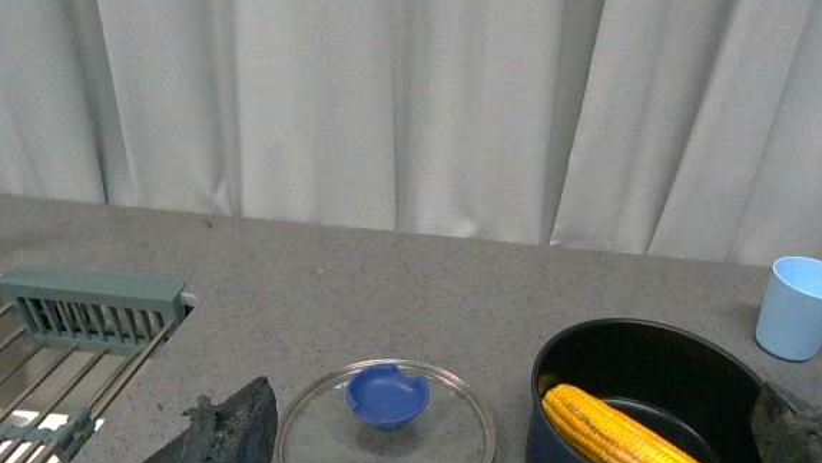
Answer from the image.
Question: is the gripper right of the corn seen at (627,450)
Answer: No.

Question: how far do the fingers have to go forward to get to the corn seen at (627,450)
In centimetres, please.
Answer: 18.4 centimetres.

